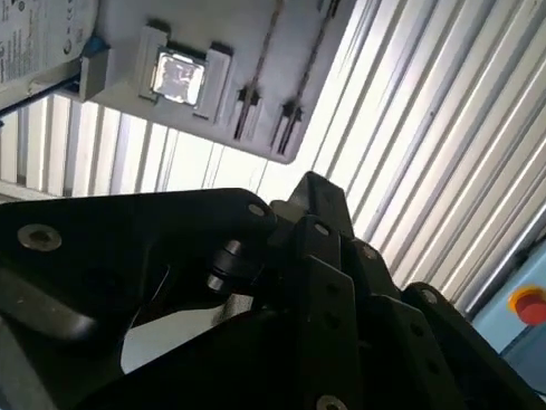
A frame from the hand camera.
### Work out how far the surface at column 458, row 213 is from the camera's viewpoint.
39.8 cm

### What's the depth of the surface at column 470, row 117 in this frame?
35.3 cm

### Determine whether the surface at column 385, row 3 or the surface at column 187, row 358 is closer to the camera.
the surface at column 187, row 358

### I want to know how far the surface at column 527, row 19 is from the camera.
31.4 cm

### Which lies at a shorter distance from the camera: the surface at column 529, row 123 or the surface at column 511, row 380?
the surface at column 511, row 380

